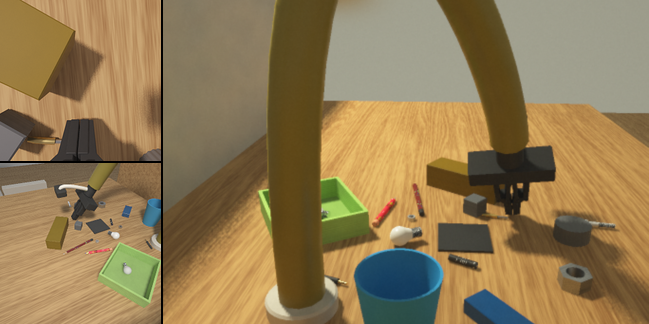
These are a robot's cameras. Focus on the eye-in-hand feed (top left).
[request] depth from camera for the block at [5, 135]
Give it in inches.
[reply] Looks like 4.5in.
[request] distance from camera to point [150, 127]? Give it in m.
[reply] I'd estimate 0.154m.
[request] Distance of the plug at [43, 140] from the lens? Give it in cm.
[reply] Depth: 14.0cm.
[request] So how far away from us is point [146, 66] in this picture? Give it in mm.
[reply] It's 150mm away.
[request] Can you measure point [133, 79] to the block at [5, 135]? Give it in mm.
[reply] Looks like 132mm.
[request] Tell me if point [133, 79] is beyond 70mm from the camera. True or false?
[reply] true
